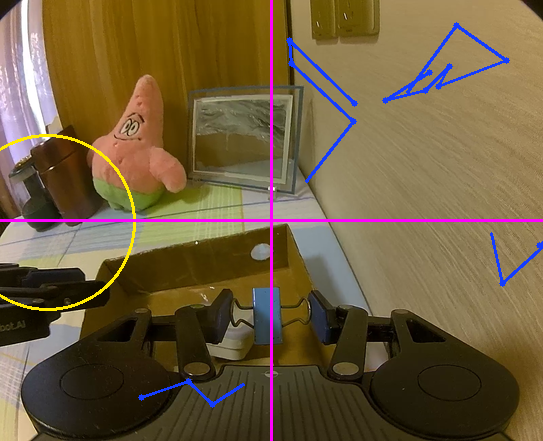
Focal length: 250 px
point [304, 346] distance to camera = 9 inches
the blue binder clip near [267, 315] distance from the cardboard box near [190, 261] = 6 inches
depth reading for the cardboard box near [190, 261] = 10 inches
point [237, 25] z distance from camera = 13 inches
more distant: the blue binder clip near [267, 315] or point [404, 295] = point [404, 295]
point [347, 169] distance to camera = 11 inches
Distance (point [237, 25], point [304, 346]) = 20 inches
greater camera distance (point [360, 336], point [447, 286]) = point [447, 286]
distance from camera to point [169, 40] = 13 inches
